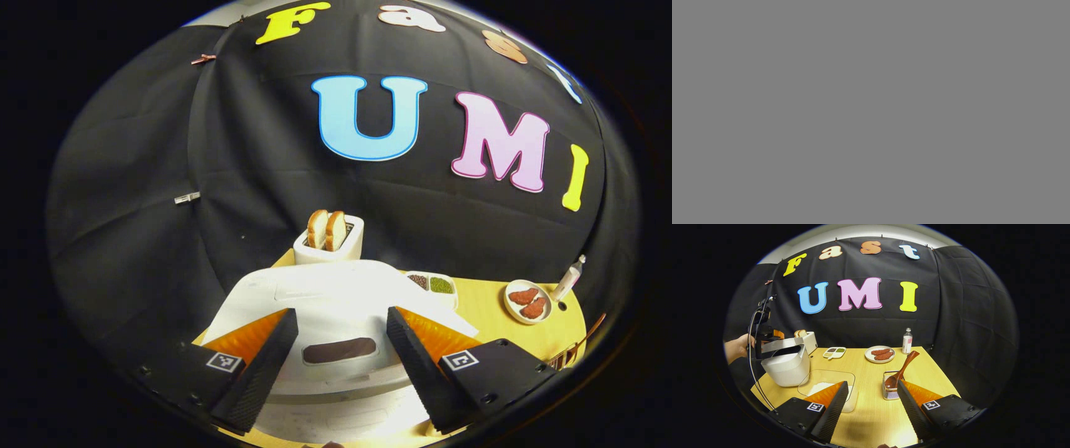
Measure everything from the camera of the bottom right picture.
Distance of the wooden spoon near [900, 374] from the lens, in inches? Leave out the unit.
13.0
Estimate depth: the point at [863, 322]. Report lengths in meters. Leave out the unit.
0.821
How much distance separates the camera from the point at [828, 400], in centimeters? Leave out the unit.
8.0
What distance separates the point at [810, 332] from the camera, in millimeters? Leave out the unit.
726
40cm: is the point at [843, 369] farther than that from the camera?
Yes.
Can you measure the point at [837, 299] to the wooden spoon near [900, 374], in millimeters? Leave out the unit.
755
